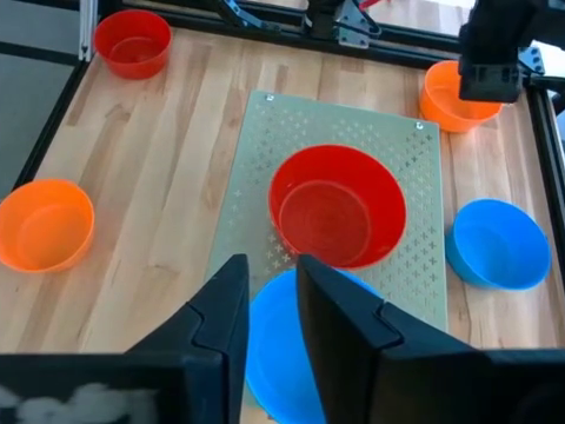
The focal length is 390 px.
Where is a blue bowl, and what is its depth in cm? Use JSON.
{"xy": [498, 253], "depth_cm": 50.9}
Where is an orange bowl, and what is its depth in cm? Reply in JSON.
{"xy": [42, 218], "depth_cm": 49.5}
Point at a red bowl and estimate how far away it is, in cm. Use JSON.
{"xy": [132, 34], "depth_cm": 62.6}
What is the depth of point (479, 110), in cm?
59.2
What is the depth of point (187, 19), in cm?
65.6
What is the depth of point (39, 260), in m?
0.472
